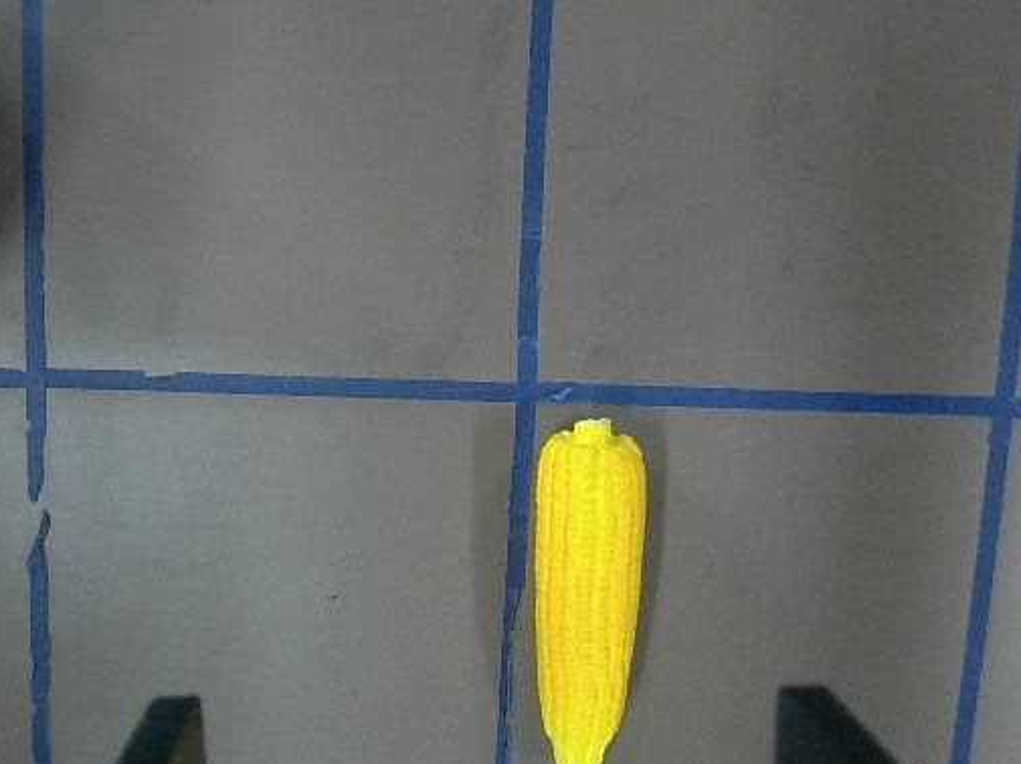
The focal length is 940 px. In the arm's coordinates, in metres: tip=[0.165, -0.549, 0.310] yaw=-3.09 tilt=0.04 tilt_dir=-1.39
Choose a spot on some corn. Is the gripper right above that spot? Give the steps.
Corn: pixel (593, 467)
Spot straight below the gripper: (448, 453)
Error right in the picture ≈ 0.065 m
Error up in the picture ≈ -0.001 m
Picture right, in the arm's axes = (cos(yaw), sin(yaw)) = (cos(-3.09), sin(-3.09)) = (-0.999, -0.052)
Picture up, in the arm's axes = (-sin(yaw), cos(yaw)) = (0.052, -0.999)
Move = error right × picture right + error up × picture up = 0.065 × (-0.999, -0.052) + (-0.001) × (0.052, -0.999) = (-0.065, -0.002) m
Target = tip + move = (0.165, -0.549) + (-0.065, -0.002) = (0.100, -0.551) m
Length of the move = √((-0.065)² + (-0.002)²) = 0.065 m
Lined up (within 0.02 m)? 0.065 ≥ 0.02, so no
